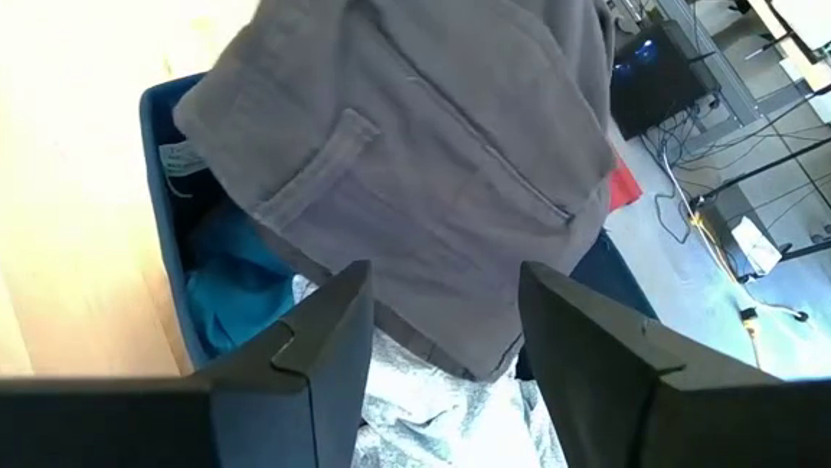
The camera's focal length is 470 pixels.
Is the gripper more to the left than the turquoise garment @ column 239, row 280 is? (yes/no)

no

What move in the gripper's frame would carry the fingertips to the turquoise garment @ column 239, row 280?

left by 11.9 cm / down by 9.4 cm / forward by 17.3 cm

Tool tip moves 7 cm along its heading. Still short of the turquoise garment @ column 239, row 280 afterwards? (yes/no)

yes

